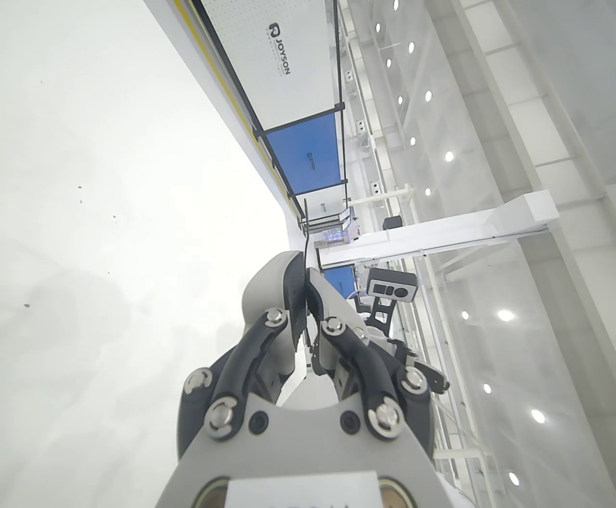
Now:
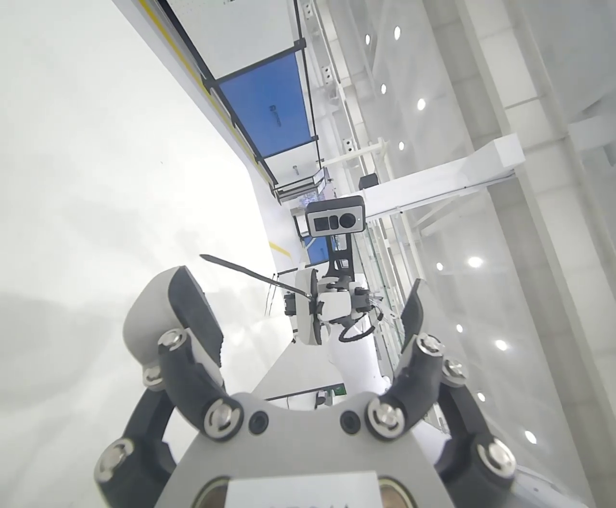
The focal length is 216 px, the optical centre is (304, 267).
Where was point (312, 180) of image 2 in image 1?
[337, 217]
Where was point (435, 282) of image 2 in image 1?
[459, 331]
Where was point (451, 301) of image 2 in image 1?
[478, 356]
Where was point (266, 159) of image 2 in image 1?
[298, 196]
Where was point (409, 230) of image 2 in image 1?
[432, 274]
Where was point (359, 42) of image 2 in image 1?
[392, 102]
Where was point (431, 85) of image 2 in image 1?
[460, 141]
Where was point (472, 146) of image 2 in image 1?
[501, 198]
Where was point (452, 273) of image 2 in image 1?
[479, 323]
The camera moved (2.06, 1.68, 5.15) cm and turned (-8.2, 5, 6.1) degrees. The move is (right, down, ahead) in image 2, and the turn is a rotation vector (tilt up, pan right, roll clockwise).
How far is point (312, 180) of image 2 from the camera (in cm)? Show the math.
Match in image 1: (337, 217)
Lens distortion: small
Without the rotation = (337, 217) rotated by (8.2, -5, -6.1) degrees = (312, 181)
Parallax in y = 181 − 180 = 1 px, too small to triangulate
Estimated depth ≈ 368.7 cm
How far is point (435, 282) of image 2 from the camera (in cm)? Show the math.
Match in image 1: (459, 331)
Lens distortion: small
Without the rotation = (459, 331) rotated by (8.2, -5, -6.1) degrees = (432, 282)
Parallax in x = 432 − 435 = -3 px, too small to triangulate
Estimated depth ≈ 471.9 cm
